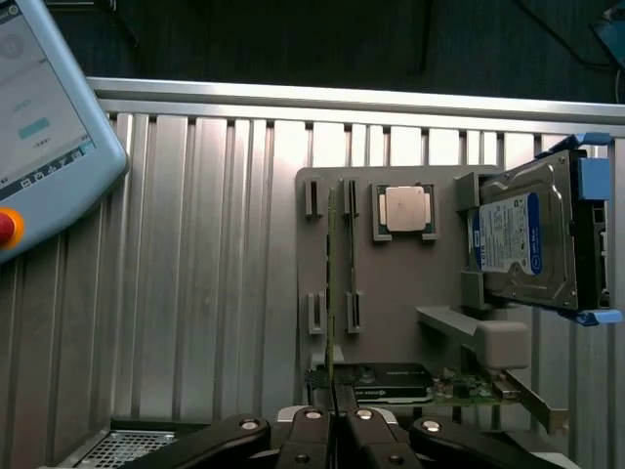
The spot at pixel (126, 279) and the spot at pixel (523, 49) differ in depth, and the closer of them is the spot at pixel (126, 279).
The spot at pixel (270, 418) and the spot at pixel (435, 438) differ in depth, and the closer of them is the spot at pixel (435, 438).
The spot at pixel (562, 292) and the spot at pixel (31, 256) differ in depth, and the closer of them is the spot at pixel (562, 292).
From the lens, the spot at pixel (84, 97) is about 346 mm away.
